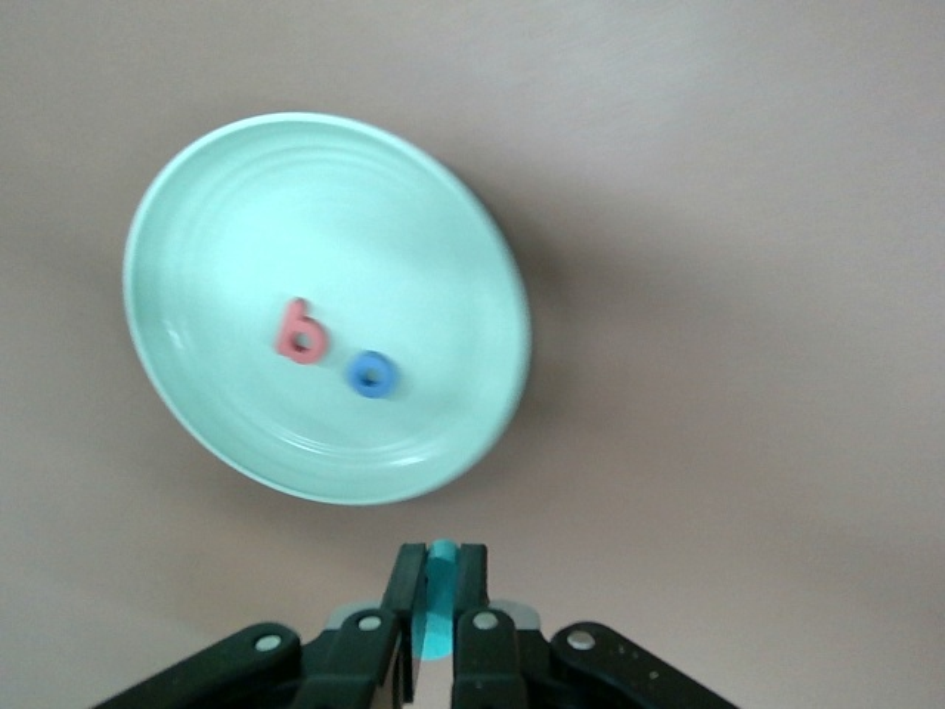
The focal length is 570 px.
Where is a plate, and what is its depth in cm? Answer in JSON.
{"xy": [327, 306], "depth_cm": 29.3}
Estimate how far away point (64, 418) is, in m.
0.346
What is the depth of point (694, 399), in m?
0.295
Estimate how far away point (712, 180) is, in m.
0.254
